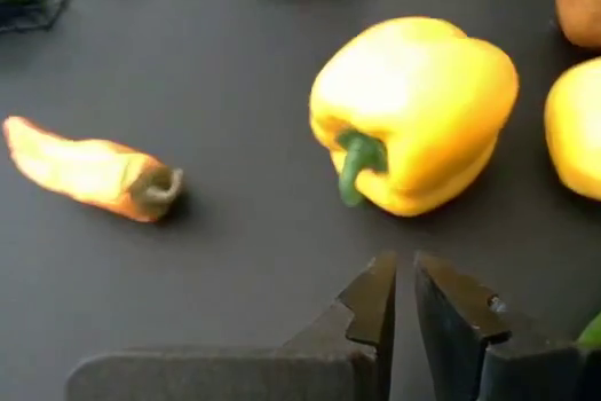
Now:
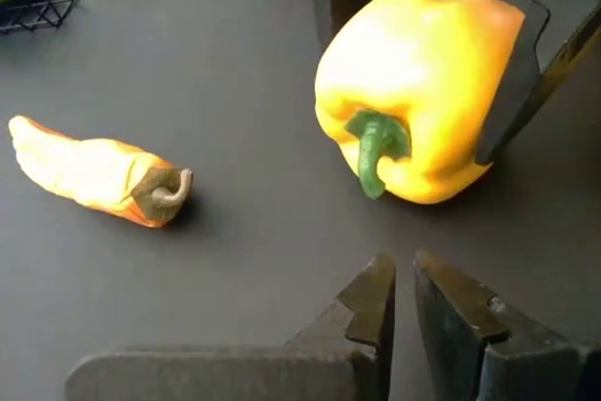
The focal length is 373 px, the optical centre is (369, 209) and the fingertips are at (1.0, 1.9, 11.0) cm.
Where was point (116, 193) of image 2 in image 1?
[111, 190]
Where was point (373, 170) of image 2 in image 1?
[353, 181]
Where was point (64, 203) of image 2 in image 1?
[58, 198]
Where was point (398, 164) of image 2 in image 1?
[378, 177]
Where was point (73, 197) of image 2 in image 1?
[68, 193]
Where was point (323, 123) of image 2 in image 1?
[316, 132]
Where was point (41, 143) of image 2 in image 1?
[37, 143]
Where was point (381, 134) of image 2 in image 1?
[364, 150]
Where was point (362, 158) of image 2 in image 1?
[345, 169]
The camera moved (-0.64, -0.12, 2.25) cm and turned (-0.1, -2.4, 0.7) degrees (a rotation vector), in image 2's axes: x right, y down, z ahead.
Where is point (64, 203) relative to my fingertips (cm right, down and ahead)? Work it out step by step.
Match in image 1: (58, 198)
Lens distortion: small
With the camera's turn undone = (58, 198) rotated by (0.1, 2.4, -0.7) degrees = (83, 201)
Disparity in x = 83 - 64 = 19 px
Pixels from centre = 83 - 369 = -286 px
Depth = (focal length * move right - pixels from centre * move ahead) / disparity = (373 * (-0.64) - (-286) * 2.25) / 19 = (-238.72 - (-643.5)) / 19 = 404.78 / 19 = 21.3 cm
Right of the camera ≈ -17.7 cm
Down from the camera ≈ -0.4 cm
From the fingertips = (right, down, depth) - fingertips = (-17.7, -0.4, 21.3) - (1.0, 1.9, 11.0) = (-18.7, -2.3, 10.3) cm
Would the fingertips close on that exact spot? no
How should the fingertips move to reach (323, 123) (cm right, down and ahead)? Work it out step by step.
Match in image 1: (316, 132)
Lens distortion: small
With the camera's turn undone = (316, 132) rotated by (0.1, 2.4, -0.7) degrees = (331, 132)
Disparity in y = 132 - 123 = 9 px, too small to triangulate
Estimated depth ≈ 14.9 cm
Right of the camera = (x - centre x) * depth / focal length = (323 - 369) * 14.9 / 373 = -1.8 cm
Down from the camera = (y - centre y) * depth / focal length = (123 - 209) * 14.9 / 373 = -3.4 cm
From the fingertips = (right, down, depth) - fingertips = (-1.8, -3.4, 14.9) - (1.0, 1.9, 11.0) = (-2.8, -5.3, 3.9) cm
Would the fingertips close on that exact spot? no
